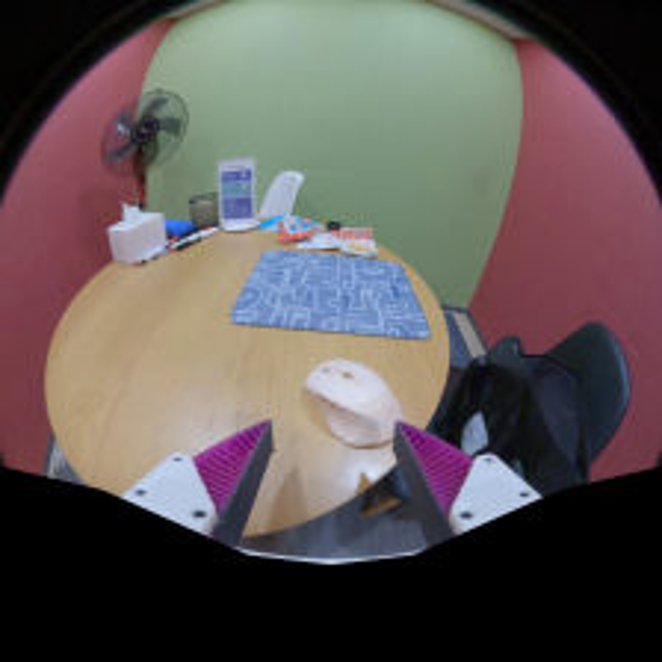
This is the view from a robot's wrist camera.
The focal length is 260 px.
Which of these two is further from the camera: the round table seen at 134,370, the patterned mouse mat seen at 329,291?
patterned mouse mat
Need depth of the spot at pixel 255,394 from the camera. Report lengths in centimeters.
27.0
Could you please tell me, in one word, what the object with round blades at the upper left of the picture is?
Fan
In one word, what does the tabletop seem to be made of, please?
Wood
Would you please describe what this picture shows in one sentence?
A gripper with purple ridged fingers reaches towards a pale pink computer mouse on a round table, with a blue patterned mat and assorted small items behind it, in a room with green and red walls.
